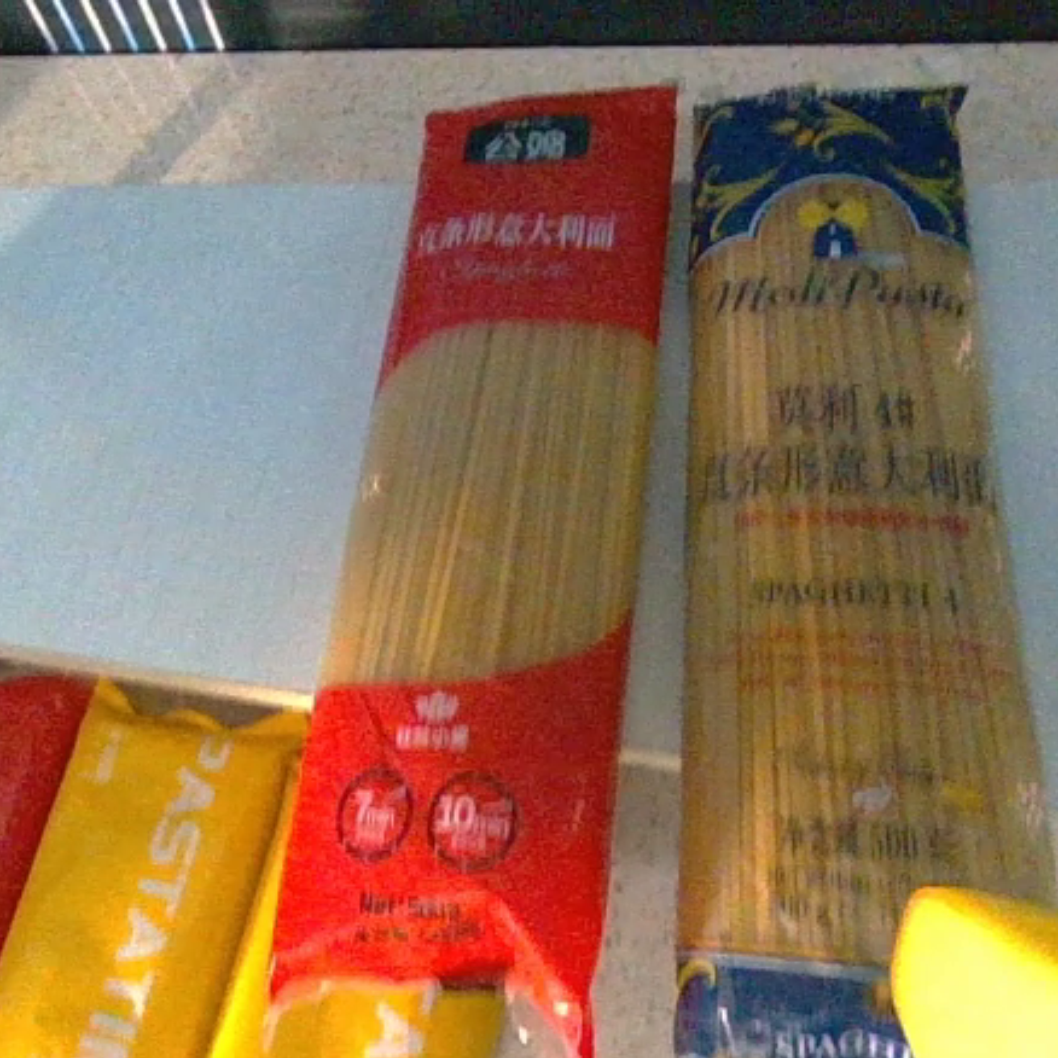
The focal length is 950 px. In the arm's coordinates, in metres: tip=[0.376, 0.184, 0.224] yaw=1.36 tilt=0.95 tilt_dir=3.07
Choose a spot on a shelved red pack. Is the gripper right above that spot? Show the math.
Shelved red pack: at (493, 556)
Where the gripper would land: (542, 1016)
Offset right in the picture ≈ -0.005 m
Offset up in the picture ≈ 0.108 m
Picture right, in the arm's axes = (cos(yaw), sin(yaw)) = (cos(1.36), sin(1.36)) = (0.209, 0.978)
Picture up, in the arm's axes = (-sin(yaw), cos(yaw)) = (-0.978, 0.209)
Move = offset right × picture right + offset up × picture up = -0.005 × (0.209, 0.978) + 0.108 × (-0.978, 0.209) = (-0.107, 0.018) m
New position = tip + move = (0.376, 0.184) + (-0.107, 0.018) = (0.269, 0.202) m
Distance to move = √((-0.107)² + 0.018²) = 0.109 m
Lined up (within 0.02 m)? 0.109 ≥ 0.02, so no
